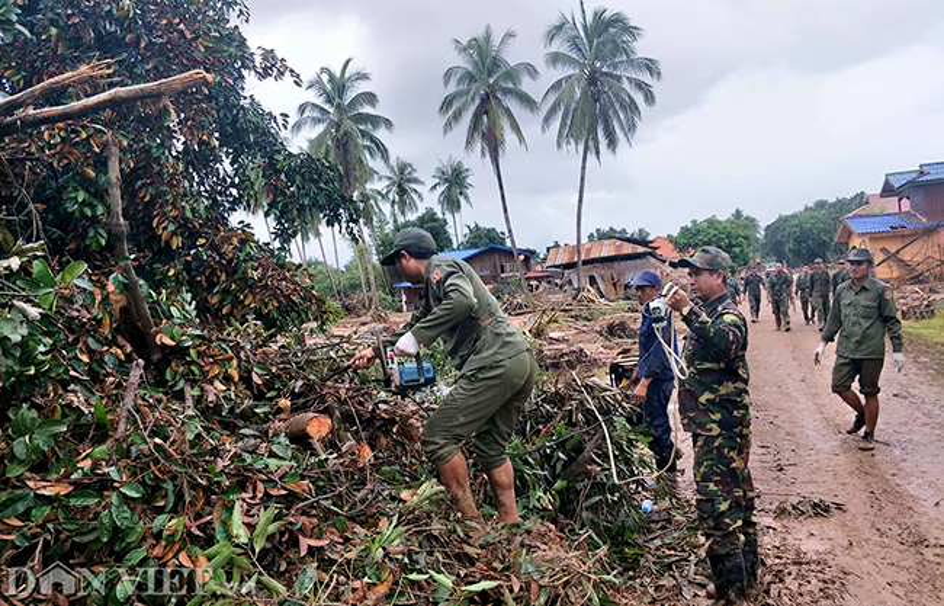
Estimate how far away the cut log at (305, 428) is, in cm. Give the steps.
Endpoints: (272, 426), (332, 427)
Physical size ≈ 33.5 cm
Apparent size = √((332 - 272)² + (427 - 426)²) = 60 px
Focal length ≈ 550 px
Distance = focal length × physical size / apparent size = 550 × 33.5 / 60 = 307.1 cm
